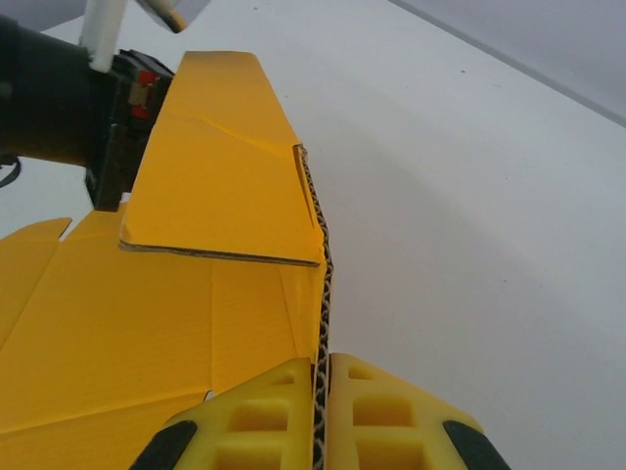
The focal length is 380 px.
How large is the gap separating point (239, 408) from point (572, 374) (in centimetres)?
29.1

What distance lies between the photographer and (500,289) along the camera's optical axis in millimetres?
307

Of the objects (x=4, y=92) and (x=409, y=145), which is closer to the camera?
(x=4, y=92)

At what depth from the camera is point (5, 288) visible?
0.975ft

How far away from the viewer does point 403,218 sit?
13.55 inches

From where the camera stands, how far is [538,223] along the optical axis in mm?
338

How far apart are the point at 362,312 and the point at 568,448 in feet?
0.524

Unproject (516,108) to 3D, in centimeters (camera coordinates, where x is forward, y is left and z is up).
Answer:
(41.6, -22.1, 13.8)

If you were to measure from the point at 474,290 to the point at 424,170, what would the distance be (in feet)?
0.418

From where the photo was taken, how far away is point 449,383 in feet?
0.886

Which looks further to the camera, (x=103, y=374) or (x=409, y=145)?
(x=409, y=145)

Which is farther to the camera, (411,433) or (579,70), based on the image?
(579,70)

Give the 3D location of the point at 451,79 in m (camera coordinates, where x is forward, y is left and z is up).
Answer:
(0.442, -0.158, 0.180)

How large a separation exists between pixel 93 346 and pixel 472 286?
11.47 inches

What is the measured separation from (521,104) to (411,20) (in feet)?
0.646

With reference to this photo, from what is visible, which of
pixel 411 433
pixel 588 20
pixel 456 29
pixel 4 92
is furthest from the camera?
pixel 456 29

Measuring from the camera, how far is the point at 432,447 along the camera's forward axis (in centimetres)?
5.8

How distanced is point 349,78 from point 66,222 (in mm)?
333

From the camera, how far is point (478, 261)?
12.60 inches

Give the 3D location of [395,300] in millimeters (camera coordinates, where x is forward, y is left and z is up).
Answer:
(304, -64, -52)

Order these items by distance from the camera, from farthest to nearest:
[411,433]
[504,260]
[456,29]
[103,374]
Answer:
[456,29] > [504,260] > [103,374] > [411,433]

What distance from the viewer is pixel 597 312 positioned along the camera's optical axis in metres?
0.294

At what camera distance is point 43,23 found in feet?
1.646
